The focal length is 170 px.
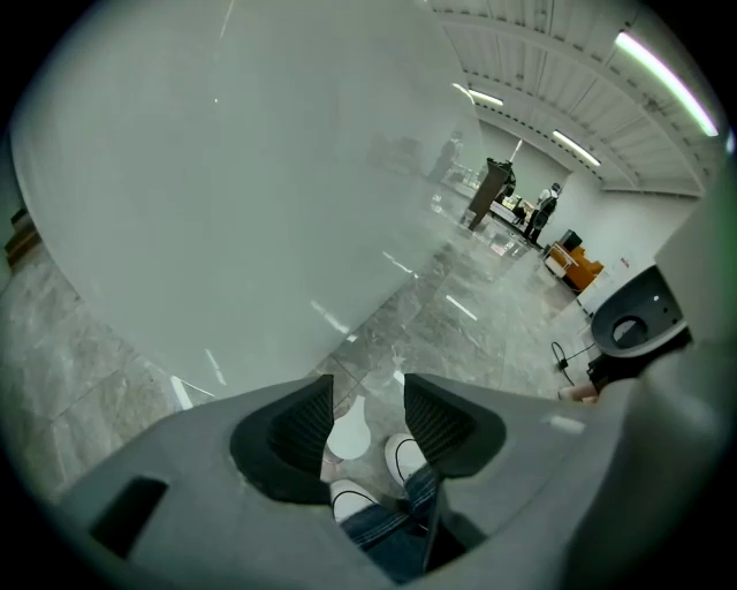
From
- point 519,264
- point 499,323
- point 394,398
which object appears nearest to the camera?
point 394,398

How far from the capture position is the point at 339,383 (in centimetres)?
39.2

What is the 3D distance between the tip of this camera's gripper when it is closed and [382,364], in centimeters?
38.0

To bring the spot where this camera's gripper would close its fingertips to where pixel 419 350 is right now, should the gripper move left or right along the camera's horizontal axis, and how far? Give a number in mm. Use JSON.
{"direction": "right", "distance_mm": 157}

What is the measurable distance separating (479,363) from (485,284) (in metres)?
0.63

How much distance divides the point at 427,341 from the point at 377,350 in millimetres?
188

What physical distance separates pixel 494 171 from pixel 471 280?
1.43 meters

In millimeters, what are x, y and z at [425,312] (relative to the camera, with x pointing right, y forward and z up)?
(222, 645, -89)

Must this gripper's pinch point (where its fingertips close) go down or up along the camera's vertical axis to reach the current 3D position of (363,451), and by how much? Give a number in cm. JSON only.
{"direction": "down", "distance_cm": 30.0}

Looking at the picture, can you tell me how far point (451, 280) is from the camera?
869 millimetres

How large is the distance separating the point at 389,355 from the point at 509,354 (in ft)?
1.89

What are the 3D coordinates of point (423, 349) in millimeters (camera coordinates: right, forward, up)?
(178, 525, -193)

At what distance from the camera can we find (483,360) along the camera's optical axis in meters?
0.55

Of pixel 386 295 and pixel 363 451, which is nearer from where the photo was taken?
pixel 363 451

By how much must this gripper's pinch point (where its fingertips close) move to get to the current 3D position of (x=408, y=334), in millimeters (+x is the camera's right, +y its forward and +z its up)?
(125, 441, -95)

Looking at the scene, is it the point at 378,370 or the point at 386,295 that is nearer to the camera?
the point at 378,370

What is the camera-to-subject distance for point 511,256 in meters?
1.72

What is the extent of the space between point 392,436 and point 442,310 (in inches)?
19.83

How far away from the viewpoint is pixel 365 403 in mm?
373

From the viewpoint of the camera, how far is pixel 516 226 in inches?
168.35

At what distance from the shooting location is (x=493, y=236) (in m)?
2.09

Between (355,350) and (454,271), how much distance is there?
0.78 m

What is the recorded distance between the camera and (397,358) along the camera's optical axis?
0.48 m

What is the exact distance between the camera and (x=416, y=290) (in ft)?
2.37

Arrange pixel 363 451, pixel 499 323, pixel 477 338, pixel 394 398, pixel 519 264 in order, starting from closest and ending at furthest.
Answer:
pixel 363 451, pixel 394 398, pixel 477 338, pixel 499 323, pixel 519 264

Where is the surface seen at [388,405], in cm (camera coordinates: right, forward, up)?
(5.2, 38.4, -28.8)

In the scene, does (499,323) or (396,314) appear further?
(499,323)
